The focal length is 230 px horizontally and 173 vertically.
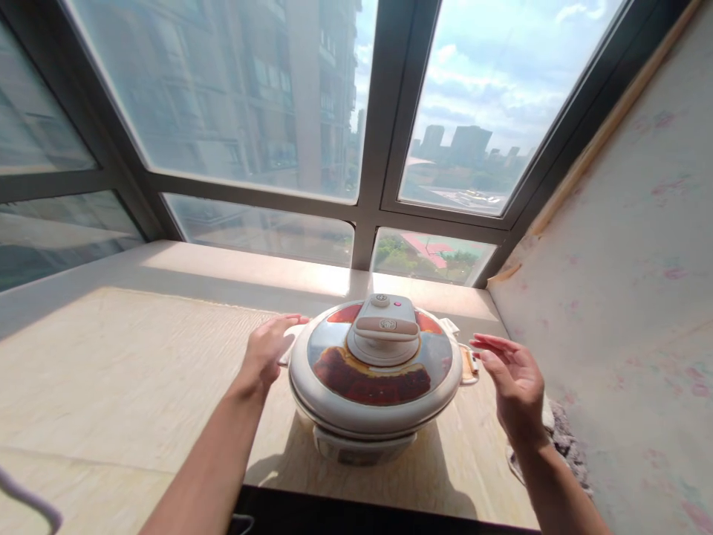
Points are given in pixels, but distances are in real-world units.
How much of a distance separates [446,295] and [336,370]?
625mm

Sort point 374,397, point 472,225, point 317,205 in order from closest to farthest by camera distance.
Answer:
point 374,397
point 472,225
point 317,205

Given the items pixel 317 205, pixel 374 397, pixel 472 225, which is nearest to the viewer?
pixel 374 397

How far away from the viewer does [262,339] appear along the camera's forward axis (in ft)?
1.178

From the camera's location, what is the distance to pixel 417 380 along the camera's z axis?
28.8 centimetres

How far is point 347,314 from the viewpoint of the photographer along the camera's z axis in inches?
15.84

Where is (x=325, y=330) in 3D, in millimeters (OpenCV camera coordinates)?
(-45, 130, 372)

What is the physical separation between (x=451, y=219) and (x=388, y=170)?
282mm

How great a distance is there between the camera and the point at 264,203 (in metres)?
1.592

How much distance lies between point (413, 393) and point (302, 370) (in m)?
0.146

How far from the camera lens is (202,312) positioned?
726mm

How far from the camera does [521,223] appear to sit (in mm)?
669

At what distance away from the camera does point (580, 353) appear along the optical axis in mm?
384

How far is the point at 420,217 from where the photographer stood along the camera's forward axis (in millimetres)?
753

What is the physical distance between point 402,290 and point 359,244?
284 millimetres

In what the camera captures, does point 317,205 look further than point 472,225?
Yes

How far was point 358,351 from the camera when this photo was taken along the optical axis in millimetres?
322

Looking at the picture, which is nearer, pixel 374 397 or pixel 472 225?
pixel 374 397

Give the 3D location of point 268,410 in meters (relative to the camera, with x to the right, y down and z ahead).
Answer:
(-0.159, 0.359, 0.472)

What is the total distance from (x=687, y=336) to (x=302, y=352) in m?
0.522

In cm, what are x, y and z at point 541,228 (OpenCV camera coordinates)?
(52.3, -14.9, 57.1)

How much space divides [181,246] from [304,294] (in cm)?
63.9

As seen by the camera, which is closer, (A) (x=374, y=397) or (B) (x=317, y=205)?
(A) (x=374, y=397)
